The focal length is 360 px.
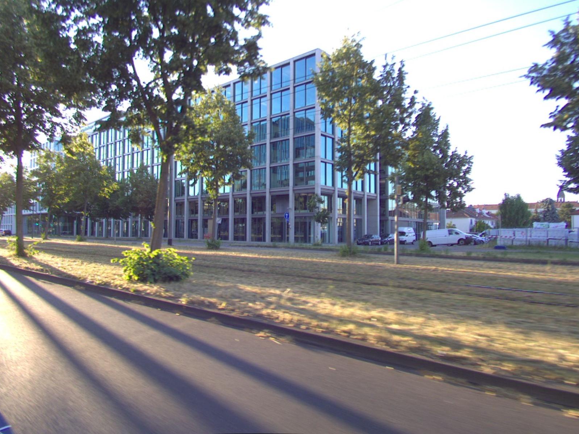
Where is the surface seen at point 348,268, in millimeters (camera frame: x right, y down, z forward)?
(1930, 1659, 12077)

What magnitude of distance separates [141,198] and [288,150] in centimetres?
2245

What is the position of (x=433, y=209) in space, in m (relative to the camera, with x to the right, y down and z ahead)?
(10.97, -0.56, 28.61)

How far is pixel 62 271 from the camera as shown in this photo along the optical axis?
33.2 ft

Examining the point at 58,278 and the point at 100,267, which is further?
the point at 100,267

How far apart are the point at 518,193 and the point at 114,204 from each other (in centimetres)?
5690

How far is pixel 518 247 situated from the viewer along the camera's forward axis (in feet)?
107

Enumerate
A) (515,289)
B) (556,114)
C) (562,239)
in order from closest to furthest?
(515,289) < (556,114) < (562,239)

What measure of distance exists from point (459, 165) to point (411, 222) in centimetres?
4342

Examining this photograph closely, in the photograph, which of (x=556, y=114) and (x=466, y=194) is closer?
(x=556, y=114)

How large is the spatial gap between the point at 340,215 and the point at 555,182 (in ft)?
101

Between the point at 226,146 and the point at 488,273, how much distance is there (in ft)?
49.9

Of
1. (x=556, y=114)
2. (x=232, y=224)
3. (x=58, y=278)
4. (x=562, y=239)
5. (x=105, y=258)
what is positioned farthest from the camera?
(x=232, y=224)

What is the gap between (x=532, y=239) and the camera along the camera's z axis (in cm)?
3353

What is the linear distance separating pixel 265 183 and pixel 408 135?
1382 inches

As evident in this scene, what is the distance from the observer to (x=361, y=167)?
59.4 ft

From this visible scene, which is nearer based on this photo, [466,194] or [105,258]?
[105,258]

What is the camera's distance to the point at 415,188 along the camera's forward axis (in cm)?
2646

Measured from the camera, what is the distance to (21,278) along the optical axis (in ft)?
32.1

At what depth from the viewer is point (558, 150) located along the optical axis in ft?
78.6

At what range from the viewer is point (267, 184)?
5128 centimetres

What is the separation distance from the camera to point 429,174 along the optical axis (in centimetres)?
2524

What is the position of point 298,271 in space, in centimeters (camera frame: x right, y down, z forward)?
(27, 162, 1103)
